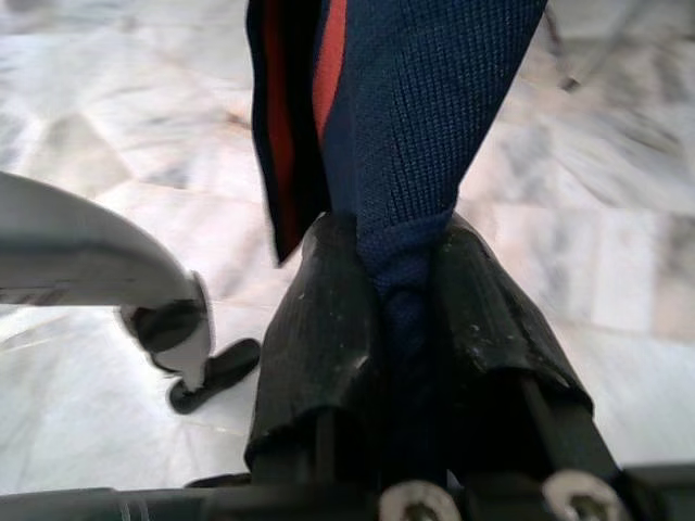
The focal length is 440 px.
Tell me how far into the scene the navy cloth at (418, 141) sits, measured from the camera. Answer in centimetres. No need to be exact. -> approximately 6 cm
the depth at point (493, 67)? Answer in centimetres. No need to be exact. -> approximately 6 cm
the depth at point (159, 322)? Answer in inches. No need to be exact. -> approximately 19 in
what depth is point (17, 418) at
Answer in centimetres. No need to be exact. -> approximately 83 cm
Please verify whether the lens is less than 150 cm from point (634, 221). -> yes
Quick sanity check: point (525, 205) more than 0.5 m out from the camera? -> yes
